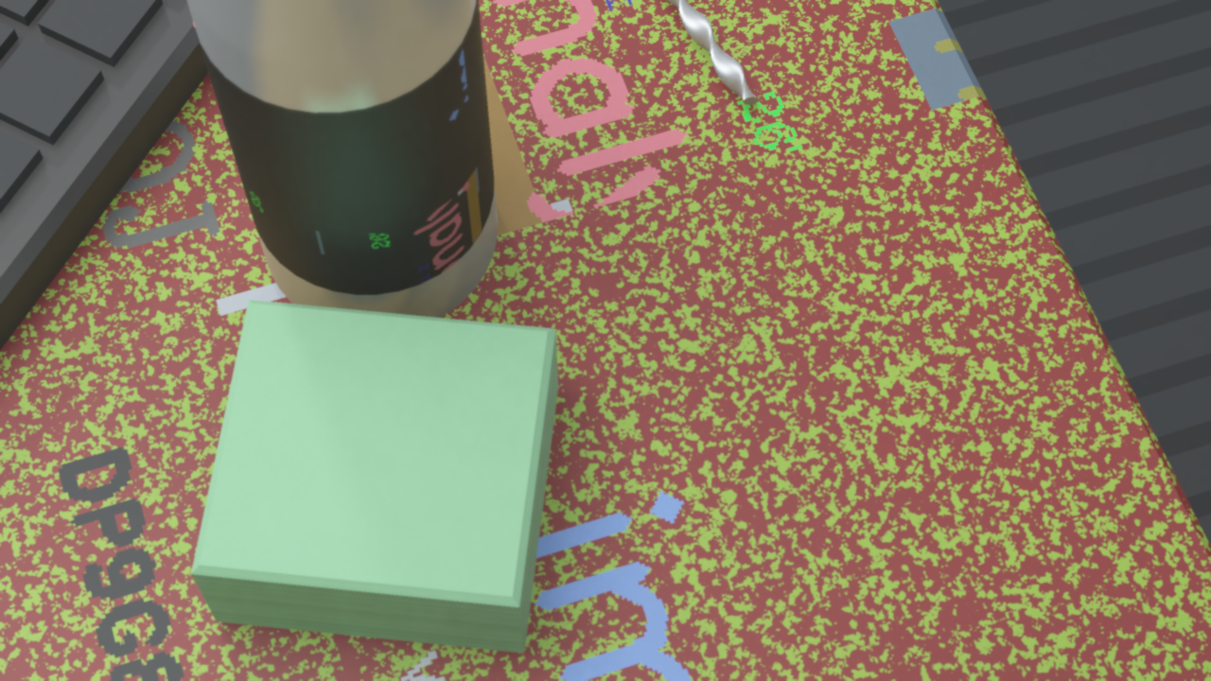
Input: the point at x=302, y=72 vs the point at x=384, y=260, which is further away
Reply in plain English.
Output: I'd go with the point at x=384, y=260.
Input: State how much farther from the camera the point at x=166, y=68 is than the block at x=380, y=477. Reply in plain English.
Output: I'd say 49 mm.
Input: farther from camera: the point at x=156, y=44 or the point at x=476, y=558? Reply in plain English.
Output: The farther one is the point at x=156, y=44.
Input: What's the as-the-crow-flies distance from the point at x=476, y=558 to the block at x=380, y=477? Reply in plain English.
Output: Estimated: 21 mm.
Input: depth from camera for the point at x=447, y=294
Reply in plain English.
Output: Somewhere near 353 mm.
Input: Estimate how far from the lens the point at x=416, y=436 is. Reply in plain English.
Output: Its depth is about 321 mm.
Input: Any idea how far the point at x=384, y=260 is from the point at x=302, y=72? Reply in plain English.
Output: I'd say 56 mm.
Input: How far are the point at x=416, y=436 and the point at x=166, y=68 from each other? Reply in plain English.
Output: Estimated: 94 mm.
